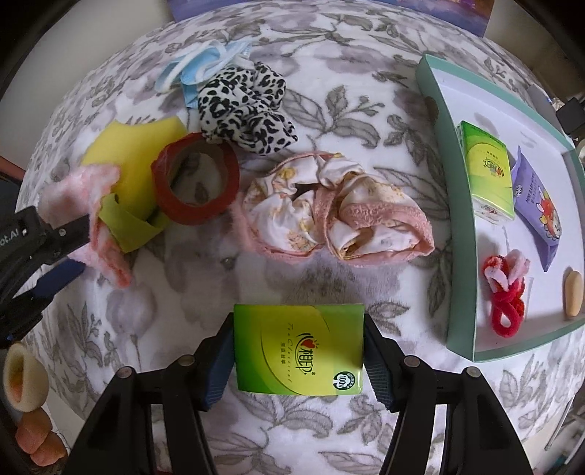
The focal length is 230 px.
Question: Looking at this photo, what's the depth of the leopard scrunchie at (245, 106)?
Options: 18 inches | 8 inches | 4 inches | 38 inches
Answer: 4 inches

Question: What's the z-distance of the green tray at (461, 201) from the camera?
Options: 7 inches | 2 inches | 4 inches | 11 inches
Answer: 4 inches

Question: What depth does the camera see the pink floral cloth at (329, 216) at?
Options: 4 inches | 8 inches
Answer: 4 inches

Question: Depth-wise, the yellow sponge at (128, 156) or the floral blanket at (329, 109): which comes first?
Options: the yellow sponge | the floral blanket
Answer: the yellow sponge

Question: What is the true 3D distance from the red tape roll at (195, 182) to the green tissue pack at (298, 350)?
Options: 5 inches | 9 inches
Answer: 5 inches

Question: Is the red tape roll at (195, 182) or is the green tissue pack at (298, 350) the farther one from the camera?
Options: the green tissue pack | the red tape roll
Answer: the red tape roll

